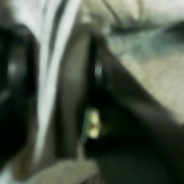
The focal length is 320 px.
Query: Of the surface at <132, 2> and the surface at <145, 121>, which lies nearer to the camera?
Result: The surface at <145, 121>.
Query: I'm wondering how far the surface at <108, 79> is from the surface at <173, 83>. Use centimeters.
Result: Approximately 9.3 cm.
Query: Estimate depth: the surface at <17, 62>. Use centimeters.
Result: Approximately 9.2 cm.
